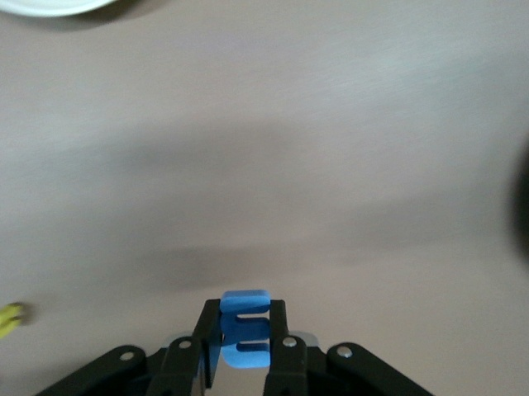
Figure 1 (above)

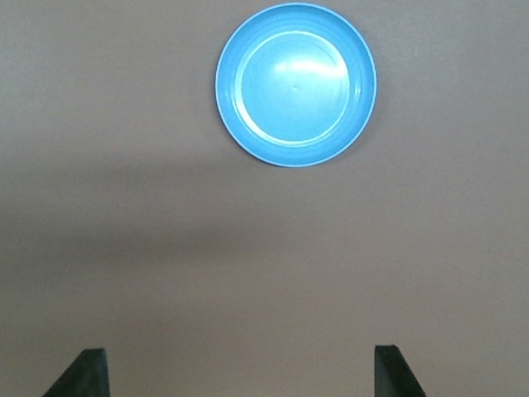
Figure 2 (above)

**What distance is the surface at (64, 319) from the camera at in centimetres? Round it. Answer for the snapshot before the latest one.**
It's 28 centimetres away.

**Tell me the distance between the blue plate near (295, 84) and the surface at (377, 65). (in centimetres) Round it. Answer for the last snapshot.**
Around 11 centimetres.

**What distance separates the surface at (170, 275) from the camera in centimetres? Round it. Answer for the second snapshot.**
I'd estimate 63 centimetres.

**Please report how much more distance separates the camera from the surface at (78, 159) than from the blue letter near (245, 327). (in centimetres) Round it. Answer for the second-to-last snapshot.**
Around 10 centimetres deeper.

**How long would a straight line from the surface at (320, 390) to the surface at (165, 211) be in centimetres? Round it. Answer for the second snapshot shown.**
It's about 34 centimetres.

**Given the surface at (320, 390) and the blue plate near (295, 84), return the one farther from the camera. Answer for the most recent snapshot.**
My answer is the surface at (320, 390).

